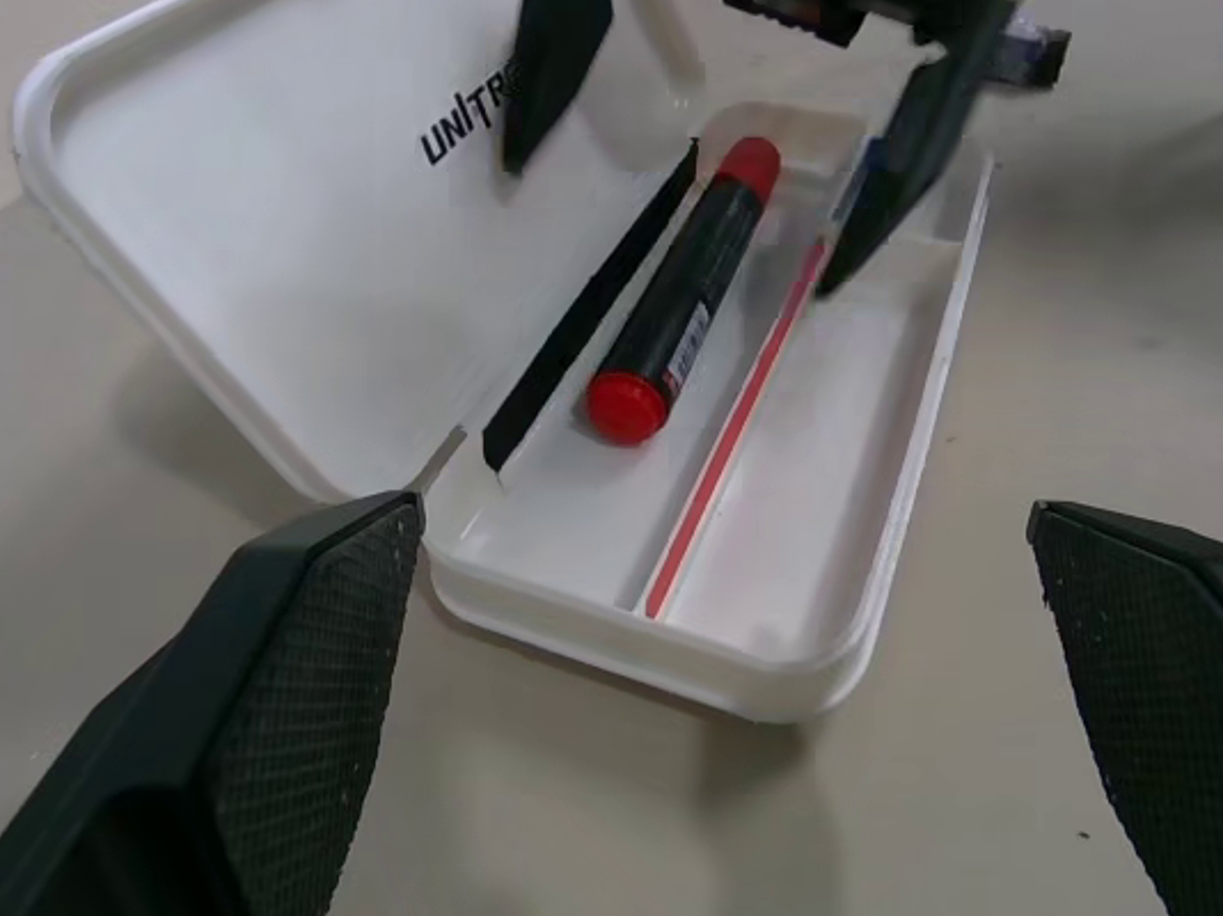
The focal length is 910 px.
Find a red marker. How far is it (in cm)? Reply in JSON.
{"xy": [640, 378], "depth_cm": 20.3}
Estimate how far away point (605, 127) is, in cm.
25.0
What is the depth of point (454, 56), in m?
0.194
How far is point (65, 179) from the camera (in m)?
0.133
